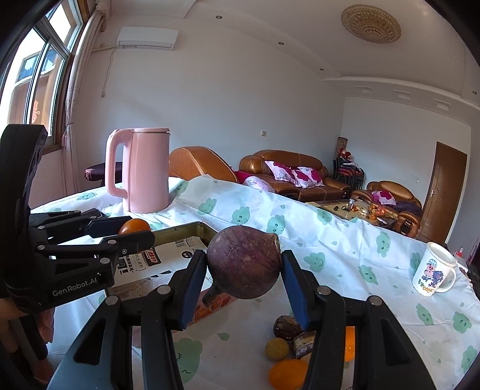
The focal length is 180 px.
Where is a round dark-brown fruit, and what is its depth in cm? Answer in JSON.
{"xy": [244, 262], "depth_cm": 9.9}
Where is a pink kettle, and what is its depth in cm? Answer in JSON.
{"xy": [144, 193], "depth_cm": 41.3}
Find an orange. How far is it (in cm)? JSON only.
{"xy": [135, 225], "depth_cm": 15.8}
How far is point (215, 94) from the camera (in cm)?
226.6
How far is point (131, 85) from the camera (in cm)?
161.2
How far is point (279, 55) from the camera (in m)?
2.460
